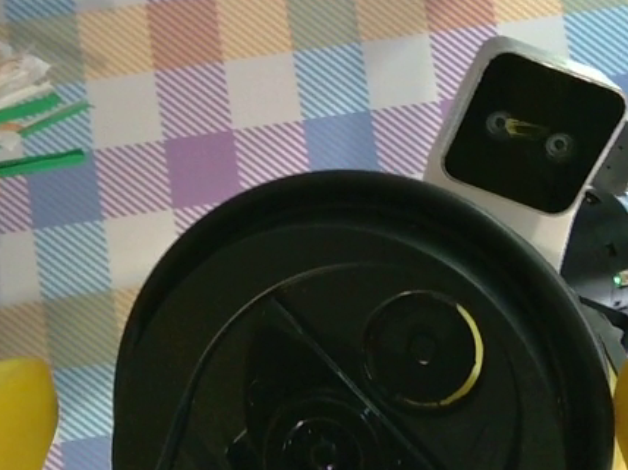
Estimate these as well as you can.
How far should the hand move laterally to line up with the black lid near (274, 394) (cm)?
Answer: left: 0.8 cm
